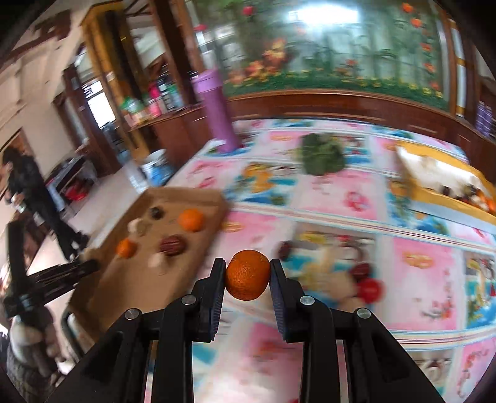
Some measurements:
From the camera's view, can you rule out the red tomato at (371, 289) being to the right of the orange at (248, 269)?
No.
Which way should I slide the crop box to centre the red tomato at (371, 289), left or right?
Right.
